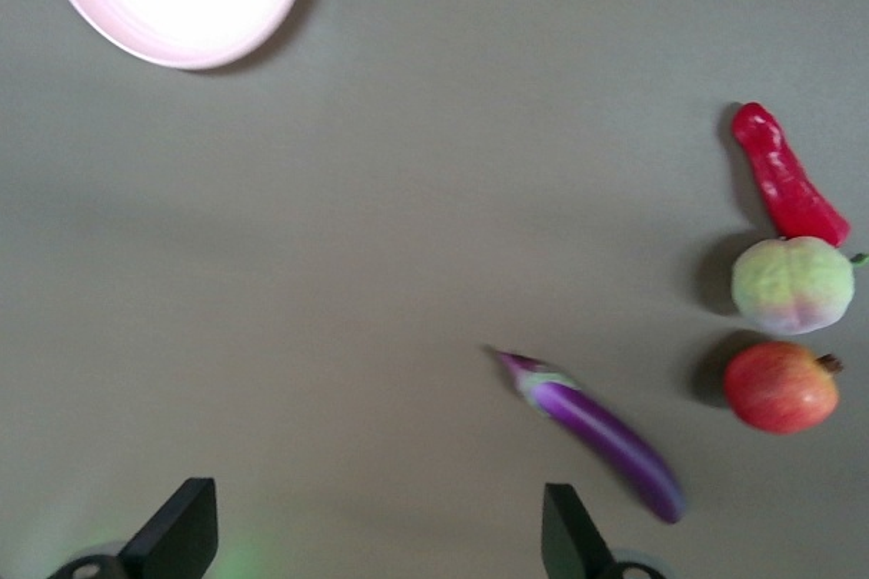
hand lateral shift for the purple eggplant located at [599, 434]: right by 0.176m
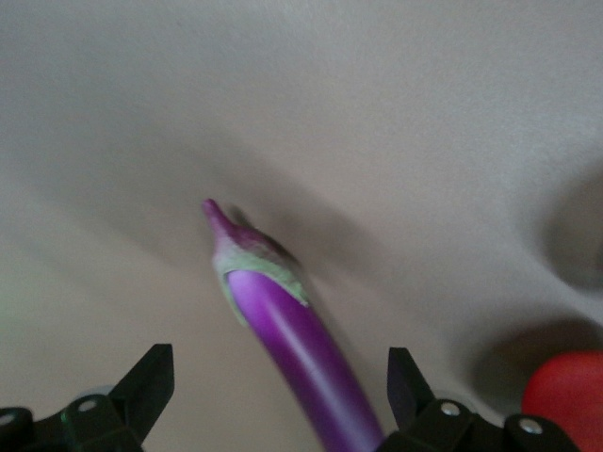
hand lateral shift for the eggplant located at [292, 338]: right by 0.004m
